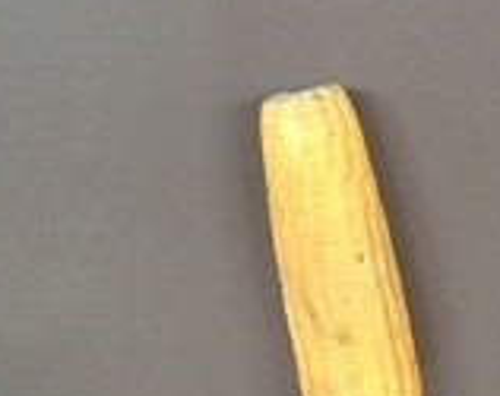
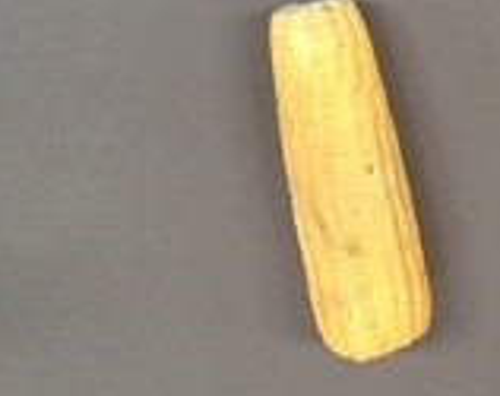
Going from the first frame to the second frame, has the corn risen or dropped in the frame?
risen
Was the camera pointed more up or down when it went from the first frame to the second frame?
down
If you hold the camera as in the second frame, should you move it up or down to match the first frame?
up
